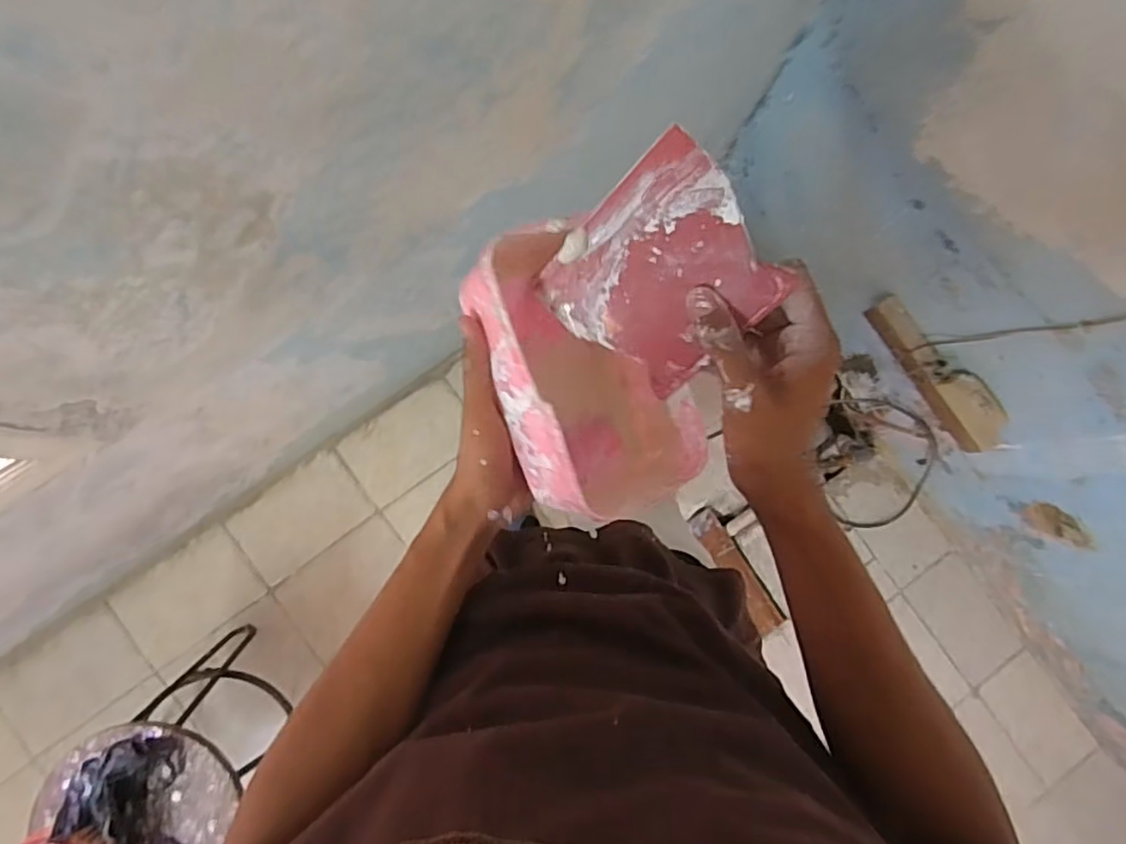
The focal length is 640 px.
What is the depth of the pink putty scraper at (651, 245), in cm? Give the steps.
Edges: (727, 177), (571, 333)
Actual size ~ 12.5 cm
Apparent size = sqrt((727 - 571)**2 + (333 - 177)**2) = 221 px
Distance = focal length * actual size / apparent size = 640 * 12.5 / 221 = 36.2 cm
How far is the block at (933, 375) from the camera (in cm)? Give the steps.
Edges: (875, 301), (999, 445)
Actual size ~ 35.5 cm
Apparent size = sqrt((999 - 875)**2 + (445 - 301)**2) = 190 px
Distance = focal length * actual size / apparent size = 640 * 35.5 / 190 = 119.6 cm
